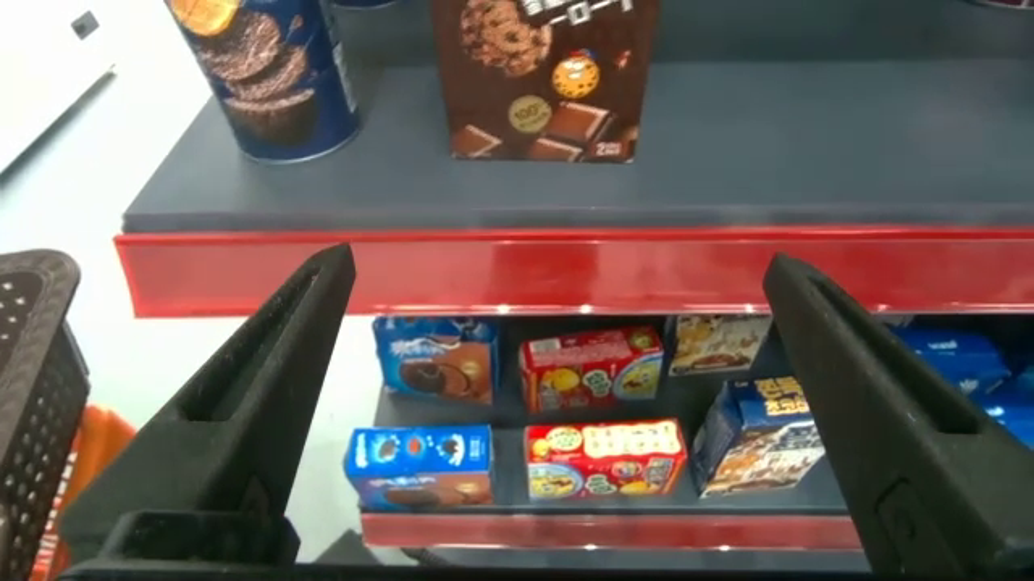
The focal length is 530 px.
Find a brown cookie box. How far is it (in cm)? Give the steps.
Pixel: (542, 73)
Opposite edges: (441, 81), (645, 81)
Span in the image = 645 - 441 = 204 px
True span: about 8.3 cm
Distance = focal length * true span / span in the image = 530 * 8.3 / 204 = 21.6 cm
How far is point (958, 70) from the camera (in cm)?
29.9
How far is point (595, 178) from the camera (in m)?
0.237
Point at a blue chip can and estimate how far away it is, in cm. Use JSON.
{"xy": [272, 73], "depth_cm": 22.1}
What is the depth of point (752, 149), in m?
0.251
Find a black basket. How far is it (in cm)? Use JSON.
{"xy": [33, 388], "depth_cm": 23.7}
